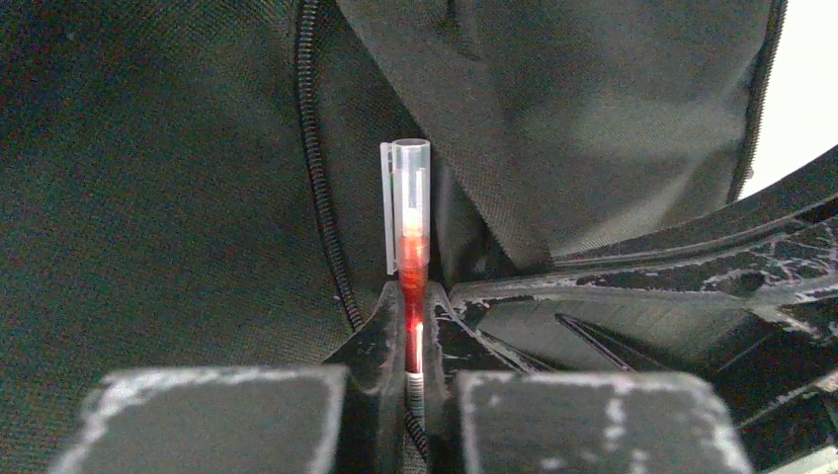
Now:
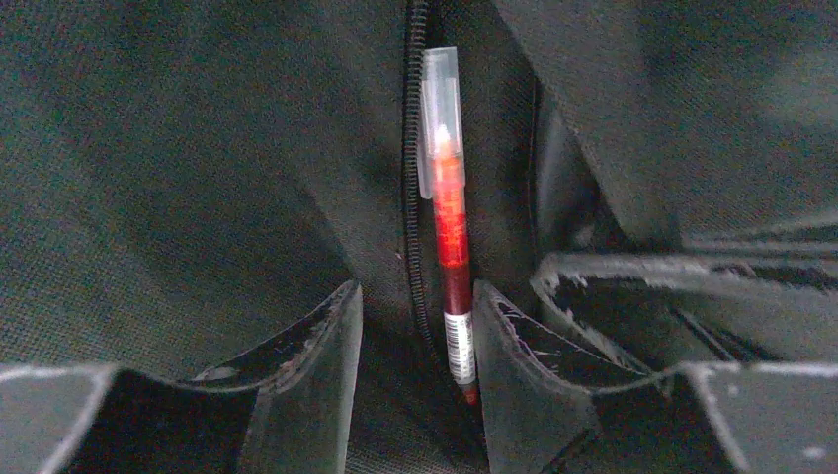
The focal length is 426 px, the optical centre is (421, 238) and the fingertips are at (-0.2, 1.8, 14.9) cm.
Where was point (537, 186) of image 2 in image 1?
[437, 230]
